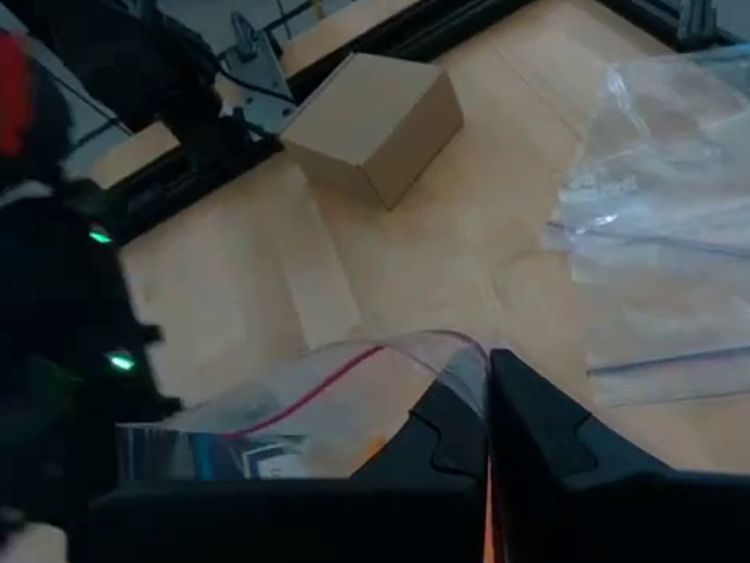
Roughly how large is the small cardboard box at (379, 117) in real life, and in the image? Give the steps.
Real size ≈ 12.1 cm
Edge pixels: (326, 183), (424, 63)
Apparent size = √((424 - 326)² + (183 - 63)²) = 155 px
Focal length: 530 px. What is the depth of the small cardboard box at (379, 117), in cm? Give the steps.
Depth = focal length · real size / apparent size = 530 · 12.1 / 155 = 41.4 cm
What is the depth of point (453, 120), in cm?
42.1
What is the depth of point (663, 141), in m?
0.349
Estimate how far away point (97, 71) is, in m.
0.386
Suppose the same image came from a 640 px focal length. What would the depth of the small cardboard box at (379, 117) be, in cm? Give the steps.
Depth = focal length · real size / apparent size = 640 · 12.1 / 155 = 50.0 cm
